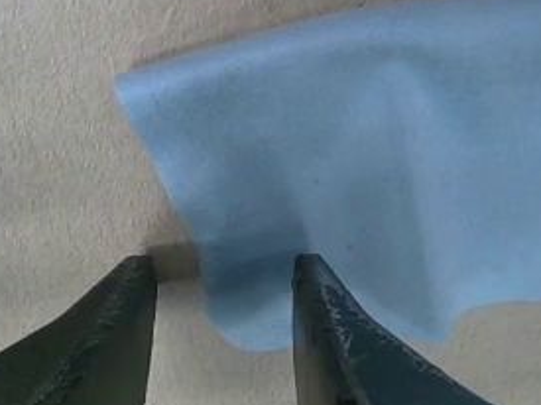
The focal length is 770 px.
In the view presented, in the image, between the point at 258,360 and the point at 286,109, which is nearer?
the point at 286,109

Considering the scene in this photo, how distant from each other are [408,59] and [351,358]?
0.06 metres

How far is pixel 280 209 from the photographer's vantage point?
0.485 ft

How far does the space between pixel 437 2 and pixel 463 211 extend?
4.2cm

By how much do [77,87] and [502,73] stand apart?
0.250 feet

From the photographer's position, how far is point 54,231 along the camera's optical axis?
149 millimetres

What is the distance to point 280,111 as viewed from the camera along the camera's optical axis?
0.449ft

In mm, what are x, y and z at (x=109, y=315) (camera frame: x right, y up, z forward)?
(-23, -16, 108)

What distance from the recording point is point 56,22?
0.13m

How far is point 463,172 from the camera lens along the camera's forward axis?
146 mm

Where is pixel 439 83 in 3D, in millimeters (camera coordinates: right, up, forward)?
(30, 21, 136)

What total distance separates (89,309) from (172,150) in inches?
1.54

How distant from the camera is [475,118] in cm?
14.0

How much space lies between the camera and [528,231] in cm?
15.2

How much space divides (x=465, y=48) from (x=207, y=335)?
0.255ft

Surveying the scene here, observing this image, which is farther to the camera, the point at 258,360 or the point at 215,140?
the point at 258,360

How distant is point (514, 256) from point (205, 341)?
65 millimetres

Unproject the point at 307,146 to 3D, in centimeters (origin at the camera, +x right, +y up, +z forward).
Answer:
(0.7, 1.0, 14.2)

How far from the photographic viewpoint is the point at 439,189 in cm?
14.7

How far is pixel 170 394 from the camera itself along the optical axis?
0.17m
